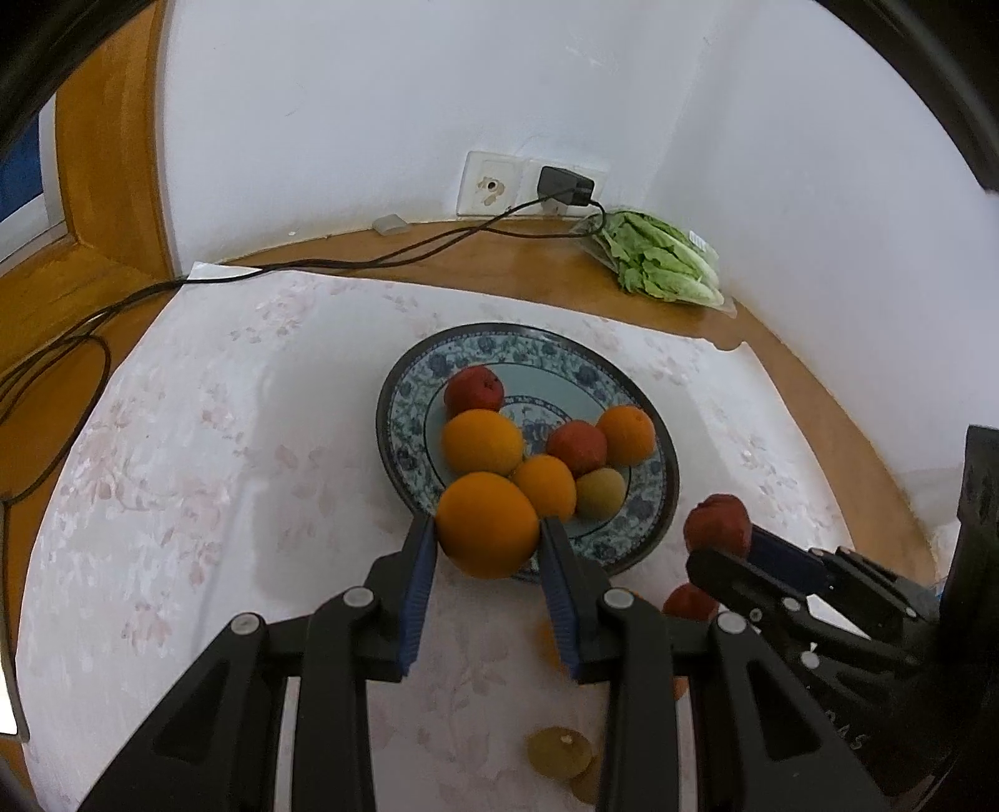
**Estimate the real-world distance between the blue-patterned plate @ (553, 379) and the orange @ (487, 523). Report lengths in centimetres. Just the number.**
16.3

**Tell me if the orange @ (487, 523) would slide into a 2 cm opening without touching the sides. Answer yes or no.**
No.

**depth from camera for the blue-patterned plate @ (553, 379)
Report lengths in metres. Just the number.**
0.254

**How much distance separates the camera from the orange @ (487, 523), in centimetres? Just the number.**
10.9

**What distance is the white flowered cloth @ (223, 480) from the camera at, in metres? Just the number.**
0.159

